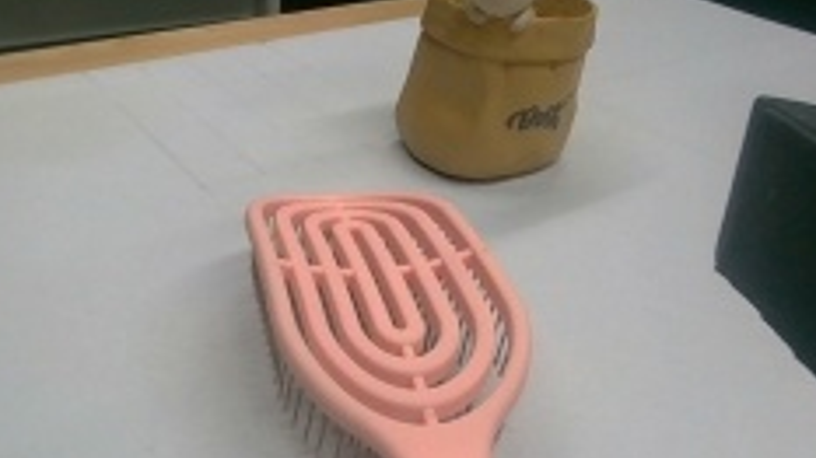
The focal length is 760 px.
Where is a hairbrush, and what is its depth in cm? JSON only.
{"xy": [400, 337], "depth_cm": 20.8}
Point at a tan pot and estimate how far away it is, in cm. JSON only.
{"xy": [495, 82], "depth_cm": 32.6}
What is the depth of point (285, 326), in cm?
19.9
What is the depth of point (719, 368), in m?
0.25
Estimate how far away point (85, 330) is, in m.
0.25
